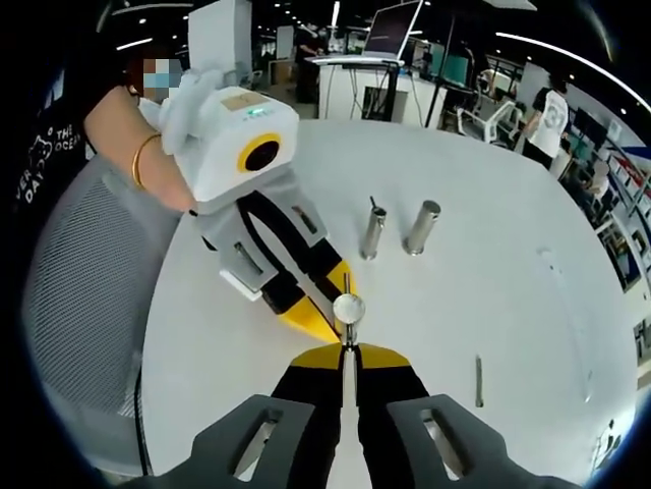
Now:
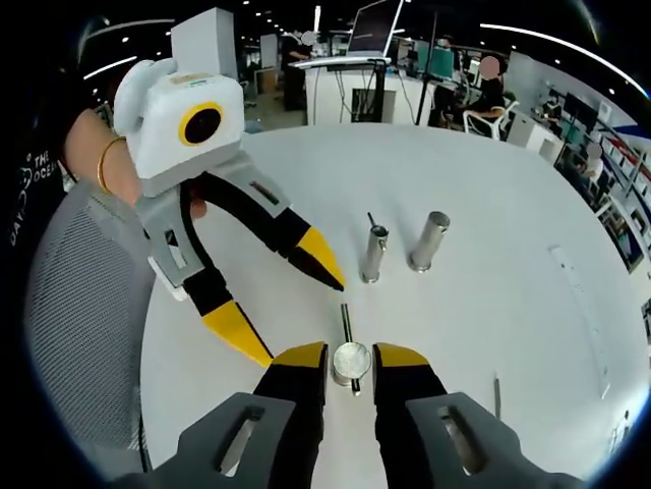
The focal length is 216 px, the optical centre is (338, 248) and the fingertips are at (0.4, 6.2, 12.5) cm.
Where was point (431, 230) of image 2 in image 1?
[424, 217]
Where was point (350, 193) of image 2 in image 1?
[356, 180]
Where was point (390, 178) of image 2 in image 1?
[393, 173]
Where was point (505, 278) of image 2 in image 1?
[490, 269]
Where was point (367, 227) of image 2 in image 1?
[369, 208]
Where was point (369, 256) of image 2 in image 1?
[369, 234]
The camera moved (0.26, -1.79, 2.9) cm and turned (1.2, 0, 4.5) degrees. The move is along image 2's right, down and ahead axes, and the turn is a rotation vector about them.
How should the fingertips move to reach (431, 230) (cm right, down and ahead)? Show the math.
Match in image 1: (424, 217)
Lens distortion: too large to triangulate
Estimated depth: about 17.0 cm
Right of the camera: about 7.8 cm
Down from the camera: about -1.5 cm
Offset = (right, down, depth) - fingertips = (7.8, -1.5, 17.0) - (0.4, 6.2, 12.5) = (7.4, -7.7, 4.5) cm
Between the fingers? no
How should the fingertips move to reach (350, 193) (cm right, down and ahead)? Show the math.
Match in image 1: (356, 180)
Lens distortion: small
Corrected for the turn = (356, 180) rotated by (-1.2, 0, -4.5) degrees = (351, 184)
Shift in y = 184 - 193 = -9 px, too small to triangulate
Estimated depth: about 28.7 cm
Right of the camera: about 1.6 cm
Down from the camera: about -7.5 cm
Offset = (right, down, depth) - fingertips = (1.6, -7.5, 28.7) - (0.4, 6.2, 12.5) = (1.2, -13.7, 16.2) cm
Between the fingers? no
